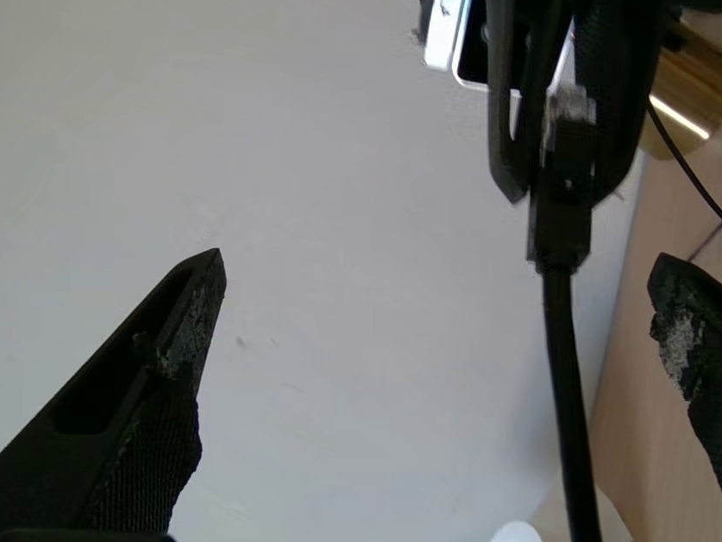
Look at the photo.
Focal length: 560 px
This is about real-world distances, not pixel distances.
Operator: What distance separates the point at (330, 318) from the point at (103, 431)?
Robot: 40.1cm
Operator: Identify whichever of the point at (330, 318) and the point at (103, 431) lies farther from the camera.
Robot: The point at (330, 318)
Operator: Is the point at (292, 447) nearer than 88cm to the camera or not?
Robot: Yes
